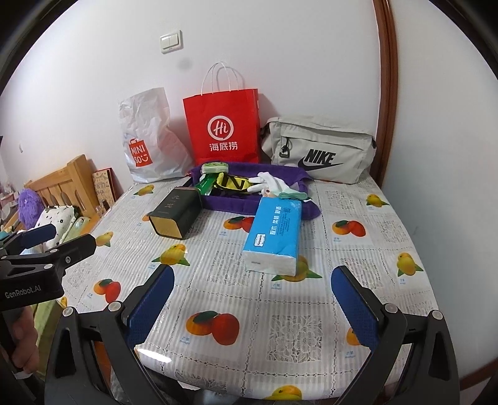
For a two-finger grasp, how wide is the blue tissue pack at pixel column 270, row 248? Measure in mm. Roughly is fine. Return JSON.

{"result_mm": 85}

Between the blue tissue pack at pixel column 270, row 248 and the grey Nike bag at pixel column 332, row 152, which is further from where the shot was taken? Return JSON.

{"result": "grey Nike bag"}

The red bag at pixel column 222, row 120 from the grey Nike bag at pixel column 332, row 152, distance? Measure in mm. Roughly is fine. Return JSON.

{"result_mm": 354}

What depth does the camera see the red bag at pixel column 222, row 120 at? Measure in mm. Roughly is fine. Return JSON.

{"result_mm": 546}

